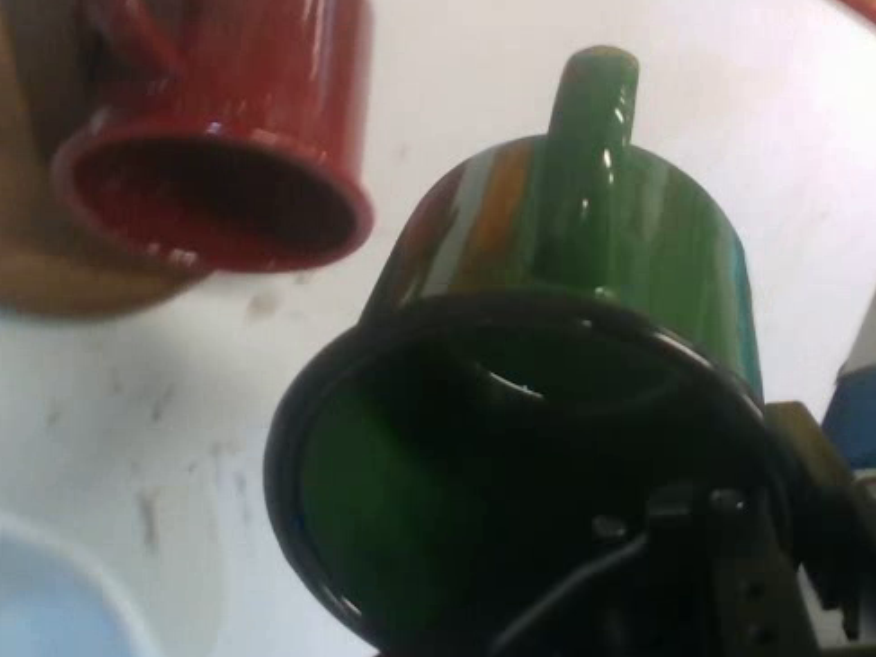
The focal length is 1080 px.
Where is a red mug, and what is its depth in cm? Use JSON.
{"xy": [222, 105], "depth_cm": 31.7}
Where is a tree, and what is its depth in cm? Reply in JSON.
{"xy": [35, 49], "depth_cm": 32.5}
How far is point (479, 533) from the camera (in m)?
0.209
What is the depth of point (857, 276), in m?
0.525
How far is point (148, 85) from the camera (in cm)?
31.9
